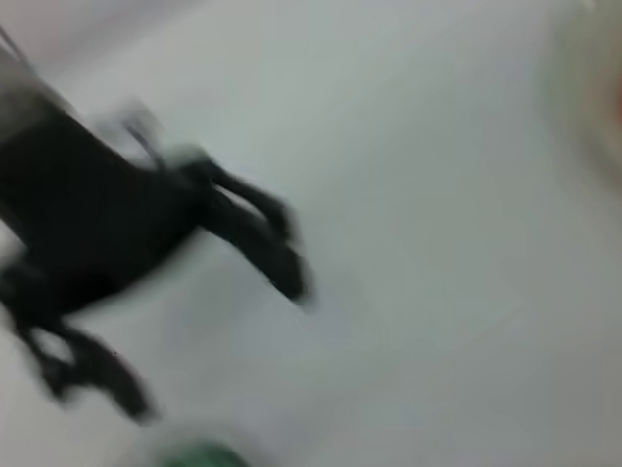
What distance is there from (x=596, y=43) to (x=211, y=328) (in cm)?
27.0

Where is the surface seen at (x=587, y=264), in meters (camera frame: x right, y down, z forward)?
(0.137, 0.016, 0.451)

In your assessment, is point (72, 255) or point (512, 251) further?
point (512, 251)

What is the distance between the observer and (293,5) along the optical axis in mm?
844

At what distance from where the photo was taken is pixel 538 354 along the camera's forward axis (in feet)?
1.385

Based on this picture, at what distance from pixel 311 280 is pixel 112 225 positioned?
167mm

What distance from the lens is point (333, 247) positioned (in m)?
0.547

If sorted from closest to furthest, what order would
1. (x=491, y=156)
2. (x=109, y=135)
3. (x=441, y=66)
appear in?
1. (x=491, y=156)
2. (x=441, y=66)
3. (x=109, y=135)

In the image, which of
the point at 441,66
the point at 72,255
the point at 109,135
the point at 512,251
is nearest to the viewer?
the point at 72,255

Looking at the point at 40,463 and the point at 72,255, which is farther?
the point at 40,463

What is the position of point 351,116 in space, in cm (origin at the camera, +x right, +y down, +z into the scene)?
(2.9, -8.3, 65.4)

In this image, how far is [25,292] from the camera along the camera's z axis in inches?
15.26

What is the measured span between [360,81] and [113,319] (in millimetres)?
253

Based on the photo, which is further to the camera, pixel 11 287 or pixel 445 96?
pixel 445 96

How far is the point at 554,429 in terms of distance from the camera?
0.389 metres

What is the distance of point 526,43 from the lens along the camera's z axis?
632mm

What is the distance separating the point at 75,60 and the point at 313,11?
0.226m

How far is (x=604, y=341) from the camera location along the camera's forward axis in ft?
1.353

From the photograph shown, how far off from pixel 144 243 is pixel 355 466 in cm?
13.9

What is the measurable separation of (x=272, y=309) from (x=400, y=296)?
0.260 feet

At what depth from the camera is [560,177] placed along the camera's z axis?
1.671ft

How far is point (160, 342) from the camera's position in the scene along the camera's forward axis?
54.6 cm

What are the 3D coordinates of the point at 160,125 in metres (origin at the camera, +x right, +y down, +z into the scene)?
(-0.122, -0.088, 0.764)
